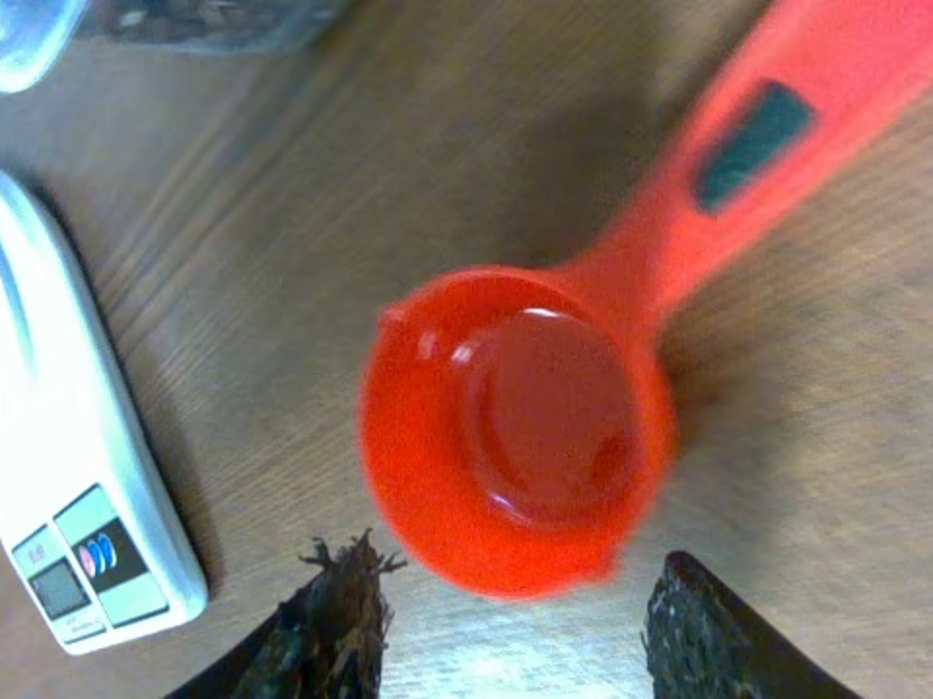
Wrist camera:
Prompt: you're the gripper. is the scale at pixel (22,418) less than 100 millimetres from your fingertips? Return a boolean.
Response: false

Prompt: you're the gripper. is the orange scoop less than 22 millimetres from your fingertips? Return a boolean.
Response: false

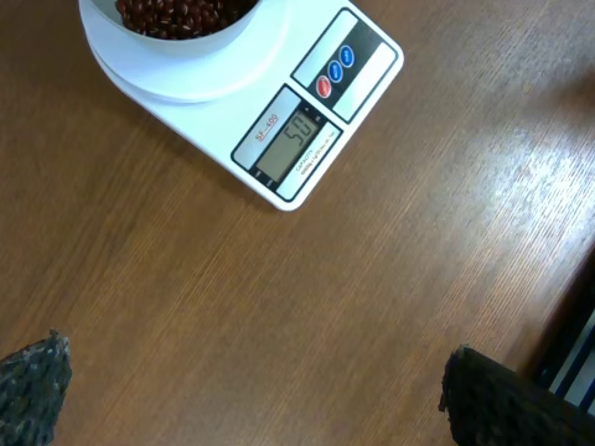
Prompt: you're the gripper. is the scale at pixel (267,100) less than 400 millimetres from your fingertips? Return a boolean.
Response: true

